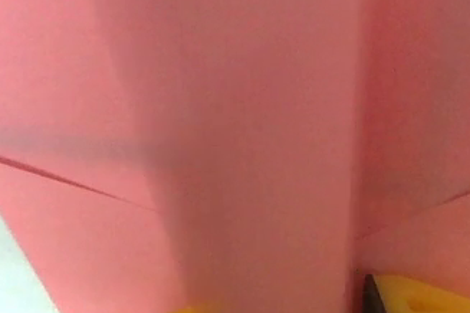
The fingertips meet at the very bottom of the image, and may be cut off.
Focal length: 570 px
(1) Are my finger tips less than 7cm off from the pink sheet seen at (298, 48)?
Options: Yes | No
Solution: Yes
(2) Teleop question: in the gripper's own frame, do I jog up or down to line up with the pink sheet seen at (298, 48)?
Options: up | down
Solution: up
